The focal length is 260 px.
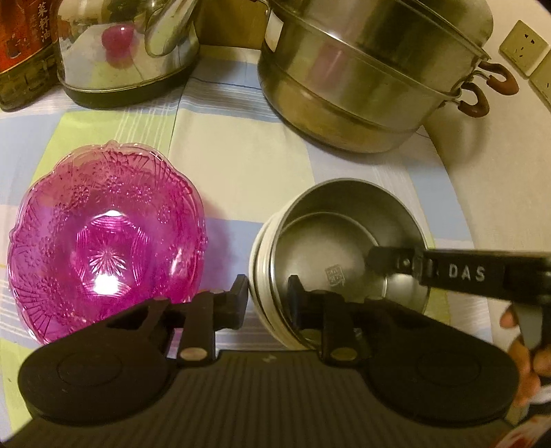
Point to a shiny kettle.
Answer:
(127, 52)

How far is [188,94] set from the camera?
1.017 ft

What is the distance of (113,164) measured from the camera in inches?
7.85

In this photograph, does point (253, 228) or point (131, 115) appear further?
point (131, 115)

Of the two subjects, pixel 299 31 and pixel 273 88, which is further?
pixel 273 88

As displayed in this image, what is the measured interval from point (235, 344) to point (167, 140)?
22.8cm

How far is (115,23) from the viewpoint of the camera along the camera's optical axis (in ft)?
0.594

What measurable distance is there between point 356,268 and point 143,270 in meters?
0.172

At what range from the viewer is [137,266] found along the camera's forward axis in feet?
0.646

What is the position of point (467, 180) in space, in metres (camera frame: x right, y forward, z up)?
(0.356, 0.357, 0.068)

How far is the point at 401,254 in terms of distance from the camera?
0.149 m

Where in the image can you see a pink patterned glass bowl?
(103, 241)

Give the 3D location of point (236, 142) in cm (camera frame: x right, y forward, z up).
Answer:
(-3.9, 29.3, 9.0)

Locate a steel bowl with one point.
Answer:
(344, 224)

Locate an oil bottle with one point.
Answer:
(24, 52)

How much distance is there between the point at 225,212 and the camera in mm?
249

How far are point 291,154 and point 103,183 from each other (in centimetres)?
21.3

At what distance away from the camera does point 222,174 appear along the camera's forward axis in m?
0.268

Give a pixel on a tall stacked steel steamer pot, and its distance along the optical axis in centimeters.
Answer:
[372,86], 21.7 centimeters

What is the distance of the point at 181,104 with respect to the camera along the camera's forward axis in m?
0.300

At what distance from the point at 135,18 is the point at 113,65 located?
0.066 m

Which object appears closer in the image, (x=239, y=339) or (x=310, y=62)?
(x=239, y=339)
